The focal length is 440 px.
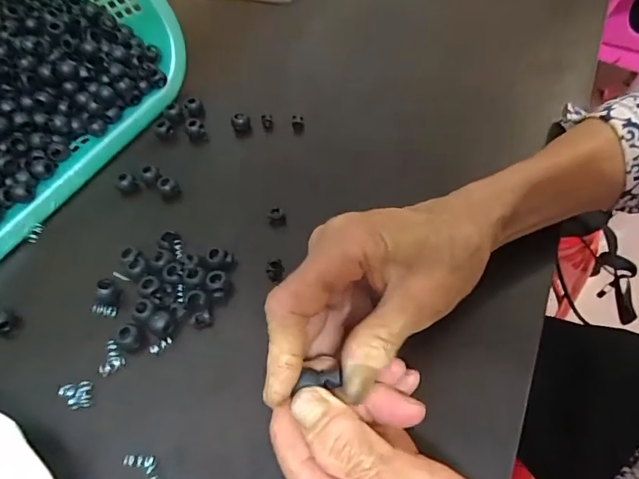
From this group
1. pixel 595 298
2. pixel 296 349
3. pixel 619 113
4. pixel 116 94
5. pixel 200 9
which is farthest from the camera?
pixel 595 298

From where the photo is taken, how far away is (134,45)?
0.39 m

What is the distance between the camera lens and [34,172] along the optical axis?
13.21 inches

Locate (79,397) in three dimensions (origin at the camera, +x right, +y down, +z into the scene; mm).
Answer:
(-137, 90, 258)

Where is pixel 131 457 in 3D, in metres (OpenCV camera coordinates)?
(-0.098, 0.115, 0.236)

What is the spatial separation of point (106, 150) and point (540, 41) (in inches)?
22.70

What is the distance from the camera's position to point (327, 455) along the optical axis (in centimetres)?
17.5

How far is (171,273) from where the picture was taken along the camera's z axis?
0.955ft

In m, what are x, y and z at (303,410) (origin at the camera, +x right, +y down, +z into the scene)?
(-0.007, 0.072, 0.187)

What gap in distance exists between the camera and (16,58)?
349mm

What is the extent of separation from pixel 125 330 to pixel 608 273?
28.29 inches

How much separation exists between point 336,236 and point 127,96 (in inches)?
10.70

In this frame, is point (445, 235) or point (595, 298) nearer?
point (445, 235)

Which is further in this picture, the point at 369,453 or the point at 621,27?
the point at 621,27

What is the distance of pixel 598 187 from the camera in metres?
0.27

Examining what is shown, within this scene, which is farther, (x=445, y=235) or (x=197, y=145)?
(x=197, y=145)

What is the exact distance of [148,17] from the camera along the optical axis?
38.4 cm

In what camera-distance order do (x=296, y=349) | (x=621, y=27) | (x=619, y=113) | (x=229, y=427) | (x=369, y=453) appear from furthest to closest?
(x=621, y=27), (x=619, y=113), (x=229, y=427), (x=296, y=349), (x=369, y=453)

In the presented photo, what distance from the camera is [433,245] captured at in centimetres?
20.1

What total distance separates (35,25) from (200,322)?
309 millimetres

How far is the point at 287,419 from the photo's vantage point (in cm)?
19.3

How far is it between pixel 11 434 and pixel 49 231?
15.1 centimetres
